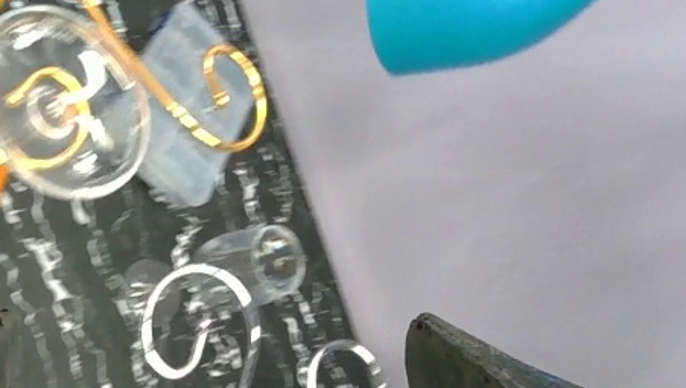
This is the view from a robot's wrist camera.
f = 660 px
the depth at point [423, 181]? 0.829m
How far away does point [470, 17] sit from the point where this was shot? 0.352m
At what distance from the camera does point [633, 184] appear? 0.714m
Find the real distance, not the image one, between point [633, 184] and point [423, 181]. 0.221m
